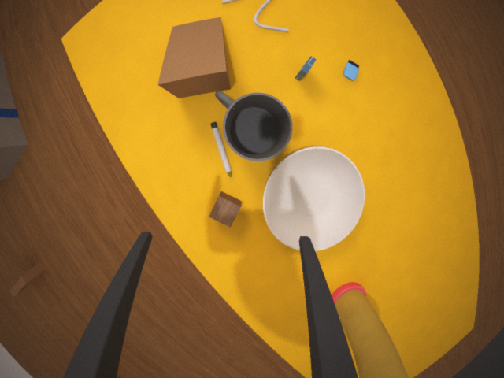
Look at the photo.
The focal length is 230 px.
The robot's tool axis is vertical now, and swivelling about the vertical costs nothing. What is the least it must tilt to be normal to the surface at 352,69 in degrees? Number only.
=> 2
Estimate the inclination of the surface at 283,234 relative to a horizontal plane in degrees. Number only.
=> 56
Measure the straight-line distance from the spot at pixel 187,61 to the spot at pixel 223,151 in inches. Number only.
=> 6
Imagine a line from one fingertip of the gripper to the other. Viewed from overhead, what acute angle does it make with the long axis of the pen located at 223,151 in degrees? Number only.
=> 72
